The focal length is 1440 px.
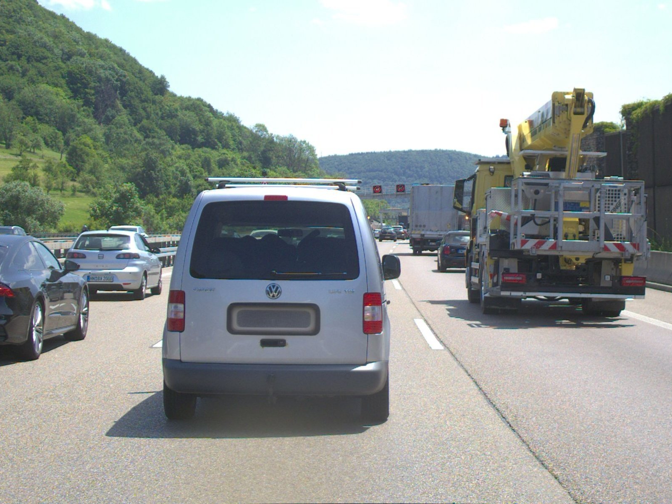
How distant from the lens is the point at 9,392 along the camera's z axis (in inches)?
512

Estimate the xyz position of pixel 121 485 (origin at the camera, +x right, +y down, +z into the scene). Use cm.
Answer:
(-125, 135, 840)

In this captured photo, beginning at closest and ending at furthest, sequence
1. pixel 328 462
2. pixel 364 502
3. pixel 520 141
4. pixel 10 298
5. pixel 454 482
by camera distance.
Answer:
pixel 364 502, pixel 454 482, pixel 328 462, pixel 10 298, pixel 520 141

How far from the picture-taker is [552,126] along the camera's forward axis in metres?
25.8

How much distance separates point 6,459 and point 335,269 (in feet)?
8.66

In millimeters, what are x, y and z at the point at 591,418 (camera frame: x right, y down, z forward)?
(2064, 1339, 11595)

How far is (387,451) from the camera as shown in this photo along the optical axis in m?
9.76

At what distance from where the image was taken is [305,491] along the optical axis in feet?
26.7

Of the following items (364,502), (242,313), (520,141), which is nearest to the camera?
(364,502)

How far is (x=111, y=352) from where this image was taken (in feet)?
56.6

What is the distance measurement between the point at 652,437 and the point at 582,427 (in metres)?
0.60

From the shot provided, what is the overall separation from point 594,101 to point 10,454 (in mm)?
14925

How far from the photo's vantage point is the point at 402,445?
1001 centimetres

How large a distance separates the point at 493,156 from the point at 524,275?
6.84 meters

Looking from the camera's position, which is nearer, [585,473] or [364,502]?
[364,502]

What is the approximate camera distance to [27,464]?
30.1ft

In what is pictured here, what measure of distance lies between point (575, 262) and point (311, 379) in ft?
50.7

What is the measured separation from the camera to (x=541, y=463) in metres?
9.35

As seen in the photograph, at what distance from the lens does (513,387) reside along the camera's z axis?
44.6 ft

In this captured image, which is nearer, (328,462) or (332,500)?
(332,500)

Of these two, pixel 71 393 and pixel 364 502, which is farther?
pixel 71 393

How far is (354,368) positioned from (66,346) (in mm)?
8526

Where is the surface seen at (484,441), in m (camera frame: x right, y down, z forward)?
(1.07, 1.36, 10.37)
